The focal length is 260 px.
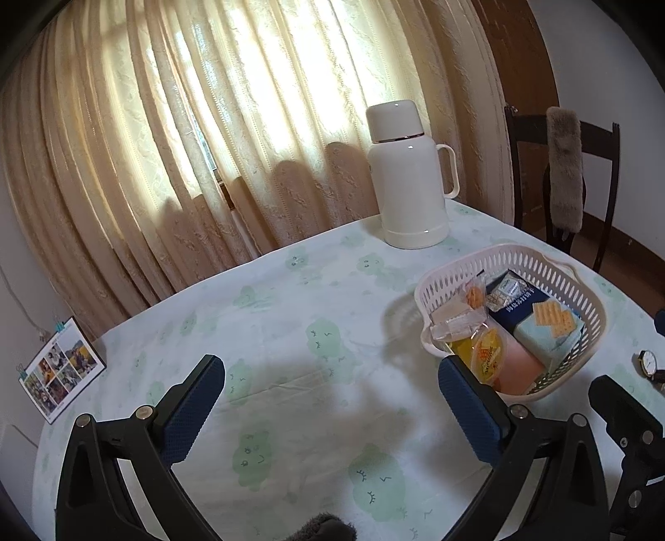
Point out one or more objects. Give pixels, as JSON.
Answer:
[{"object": "wristwatch", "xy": [648, 362]}, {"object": "photo card", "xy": [60, 371]}]

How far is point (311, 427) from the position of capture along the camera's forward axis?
0.705 feet

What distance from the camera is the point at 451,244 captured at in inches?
15.47

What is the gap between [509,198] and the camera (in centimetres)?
104.6

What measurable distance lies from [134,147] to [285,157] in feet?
1.95

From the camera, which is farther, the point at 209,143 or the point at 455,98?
the point at 455,98

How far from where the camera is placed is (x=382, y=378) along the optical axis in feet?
0.78

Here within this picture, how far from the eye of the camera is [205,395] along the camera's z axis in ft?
0.28

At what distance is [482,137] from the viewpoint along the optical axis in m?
0.86

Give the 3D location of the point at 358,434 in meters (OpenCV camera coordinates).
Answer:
(0.024, 0.134, 0.197)

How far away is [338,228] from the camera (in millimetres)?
518

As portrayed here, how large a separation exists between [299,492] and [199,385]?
161 millimetres

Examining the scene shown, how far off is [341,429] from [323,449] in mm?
25

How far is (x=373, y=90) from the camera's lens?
74.5 centimetres

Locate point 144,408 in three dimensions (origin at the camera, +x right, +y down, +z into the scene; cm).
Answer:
(-6.3, 4.2, 6.1)

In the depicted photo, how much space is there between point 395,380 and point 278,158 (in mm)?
852

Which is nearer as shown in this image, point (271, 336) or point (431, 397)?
point (431, 397)

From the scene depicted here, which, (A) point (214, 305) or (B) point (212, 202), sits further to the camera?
(B) point (212, 202)
